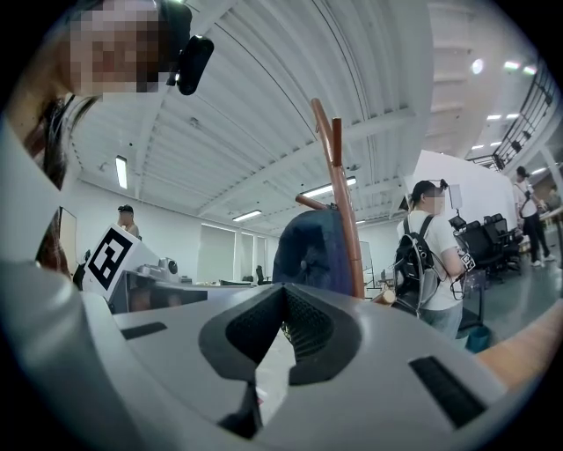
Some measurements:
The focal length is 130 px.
[request] Tell which is farther away: point (219, 120) or point (239, 207).
[reply] The more distant is point (239, 207).
[request] Could you estimate how far point (323, 229) is from the camera? No need to be exact.
[reply] Its depth is about 0.2 meters.
[request] Say the depth of point (269, 232). No need to be exact.
[reply] I'd estimate 5.2 meters.
[request] From this vantage point, how far off is point (391, 209)? No need to be exact.
[reply] Estimated at 3.9 meters.
[request] Find the depth of point (376, 115). No need to be exact.
[reply] 1.3 meters.
[request] In this photo, does point (302, 188) lie less than 2 meters from the point the shot was taken from? Reply YES or NO.
[reply] NO
[request] Give an estimate of the distance between point (376, 115) and point (391, 209). No need to be exact.
[reply] It comes to 3.8 meters.
